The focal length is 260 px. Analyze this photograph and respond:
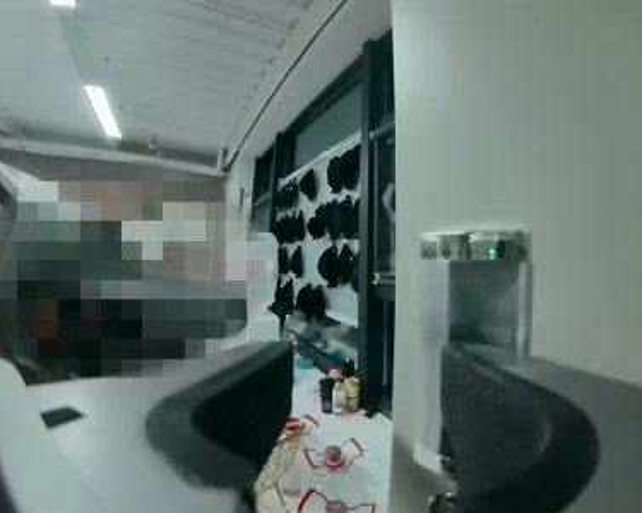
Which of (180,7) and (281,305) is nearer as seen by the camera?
(180,7)

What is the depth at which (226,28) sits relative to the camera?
153.4 cm

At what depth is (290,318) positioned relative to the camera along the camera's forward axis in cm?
251.7

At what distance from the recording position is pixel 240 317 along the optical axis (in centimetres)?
14.8

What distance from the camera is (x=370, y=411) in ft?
4.180

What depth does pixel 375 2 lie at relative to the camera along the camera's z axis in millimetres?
1002

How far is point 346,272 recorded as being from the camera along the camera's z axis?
159.9 cm

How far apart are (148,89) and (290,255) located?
2.456 m

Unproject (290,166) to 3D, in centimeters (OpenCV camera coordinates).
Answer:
(-36.4, -99.8, 279.7)

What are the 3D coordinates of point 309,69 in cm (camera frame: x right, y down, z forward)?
(-13.6, -142.2, 167.8)

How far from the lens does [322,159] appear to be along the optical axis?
1.969 m

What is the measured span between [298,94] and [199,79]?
1135 mm

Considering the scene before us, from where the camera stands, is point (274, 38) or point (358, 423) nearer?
point (358, 423)

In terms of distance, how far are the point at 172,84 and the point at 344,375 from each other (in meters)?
3.124

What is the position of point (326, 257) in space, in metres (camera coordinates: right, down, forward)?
(0.034, 0.007, 1.755)

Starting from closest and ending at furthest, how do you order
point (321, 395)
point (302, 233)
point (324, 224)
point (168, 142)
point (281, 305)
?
point (321, 395) < point (324, 224) < point (302, 233) < point (281, 305) < point (168, 142)

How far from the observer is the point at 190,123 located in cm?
316.4

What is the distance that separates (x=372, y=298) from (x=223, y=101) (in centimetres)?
277.9

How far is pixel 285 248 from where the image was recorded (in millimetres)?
2568

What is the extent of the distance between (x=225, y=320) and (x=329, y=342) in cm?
199.1

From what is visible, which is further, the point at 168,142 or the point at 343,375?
the point at 168,142

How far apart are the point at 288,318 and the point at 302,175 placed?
1.368m

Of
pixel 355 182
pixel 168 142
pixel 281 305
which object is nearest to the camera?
pixel 355 182
